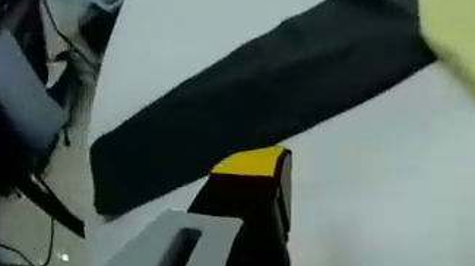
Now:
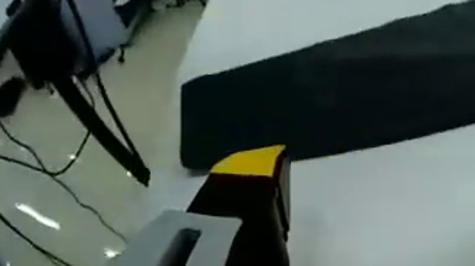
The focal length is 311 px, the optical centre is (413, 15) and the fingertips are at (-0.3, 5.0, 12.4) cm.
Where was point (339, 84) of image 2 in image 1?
[205, 114]
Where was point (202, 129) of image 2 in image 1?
[109, 181]
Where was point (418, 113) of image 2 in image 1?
[269, 125]
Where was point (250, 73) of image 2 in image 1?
[138, 122]
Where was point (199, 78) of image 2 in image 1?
[100, 138]
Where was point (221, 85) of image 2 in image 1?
[119, 139]
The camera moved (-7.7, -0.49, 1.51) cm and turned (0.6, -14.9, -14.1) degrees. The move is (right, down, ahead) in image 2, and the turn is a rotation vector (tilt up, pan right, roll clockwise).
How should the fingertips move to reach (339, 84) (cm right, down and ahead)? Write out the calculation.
In image 1: (205, 114)
Lens distortion: too large to triangulate
Estimated depth ≈ 22.0 cm
Right of the camera ≈ -5.4 cm
Down from the camera ≈ 5.1 cm
Offset = (right, down, depth) − fingertips = (-5.4, 5.1, 22.0) − (-0.3, 5.0, 12.4) = (-5.1, 0.1, 9.6) cm
Between the fingers? no
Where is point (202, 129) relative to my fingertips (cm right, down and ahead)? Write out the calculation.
In image 1: (109, 181)
Lens distortion: too large to triangulate
Estimated depth ≈ 17.1 cm
Right of the camera ≈ -14.9 cm
Down from the camera ≈ 8.0 cm
Offset = (right, down, depth) − fingertips = (-14.9, 8.0, 17.1) − (-0.3, 5.0, 12.4) = (-14.6, 3.0, 4.7) cm
Between the fingers? no
